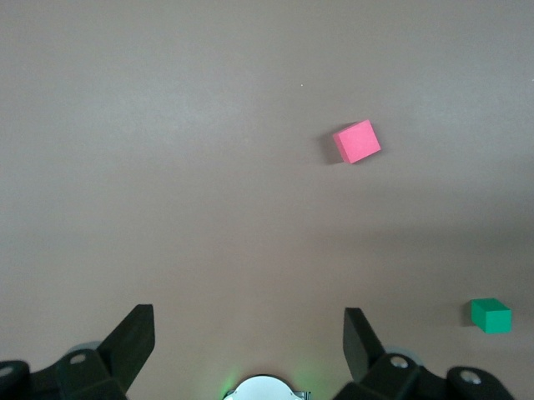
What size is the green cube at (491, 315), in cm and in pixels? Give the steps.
Real size ~ 7.0 cm
Opposite edges: (491, 298), (491, 332)
Size in pixels = 332 - 298 = 34 px
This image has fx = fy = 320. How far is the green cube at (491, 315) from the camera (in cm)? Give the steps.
Depth = focal length * real size / size in pixels = 320 * 7.0 / 34 = 65.9 cm
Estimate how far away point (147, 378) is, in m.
0.741
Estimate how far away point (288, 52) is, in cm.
60.4
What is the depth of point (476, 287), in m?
0.680
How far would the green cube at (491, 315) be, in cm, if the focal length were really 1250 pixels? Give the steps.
Depth = focal length * real size / size in pixels = 1250 * 7.0 / 34 = 257.4 cm
